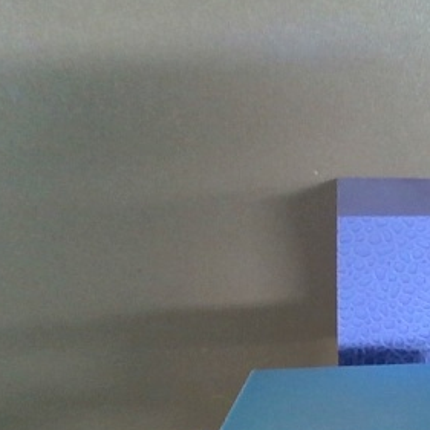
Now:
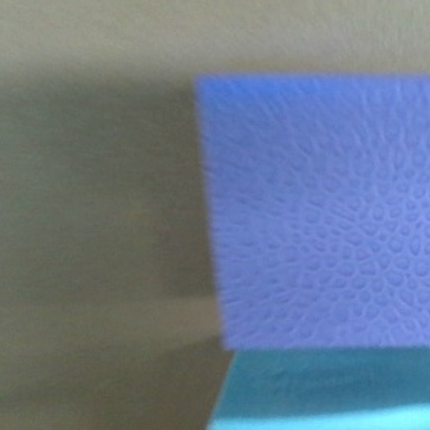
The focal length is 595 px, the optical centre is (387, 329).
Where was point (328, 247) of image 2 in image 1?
[414, 319]
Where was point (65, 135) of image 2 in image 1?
[202, 224]
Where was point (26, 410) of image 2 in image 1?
[155, 424]
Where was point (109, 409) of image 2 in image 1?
[219, 422]
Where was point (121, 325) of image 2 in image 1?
[233, 359]
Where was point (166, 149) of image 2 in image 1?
[275, 232]
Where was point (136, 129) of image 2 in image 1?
[255, 219]
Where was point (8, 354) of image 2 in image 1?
[145, 382]
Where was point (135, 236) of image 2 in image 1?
[248, 294]
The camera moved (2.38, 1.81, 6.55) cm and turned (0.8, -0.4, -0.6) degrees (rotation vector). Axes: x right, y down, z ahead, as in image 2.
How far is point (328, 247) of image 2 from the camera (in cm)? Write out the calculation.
Same point in image 1: (414, 319)
Lens distortion: small
With the camera's turn undone = (414, 319) rotated by (-0.8, 0.4, 0.6) degrees = (418, 328)
Parallax in x = 418 - 328 = 90 px
Pixels from centre = 418 - 387 = 31 px
Depth = (focal length * move right - pixels from centre * move ahead) / parallax = (595 * 2.38 - 31 * 6.55) / 90 = (1416.1 - 203.05) / 90 = 1213.05 / 90 = 13.5 cm
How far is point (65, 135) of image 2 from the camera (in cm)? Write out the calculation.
Same point in image 1: (202, 224)
Lens distortion: too large to triangulate
Depth by eye ≈ 17.7 cm
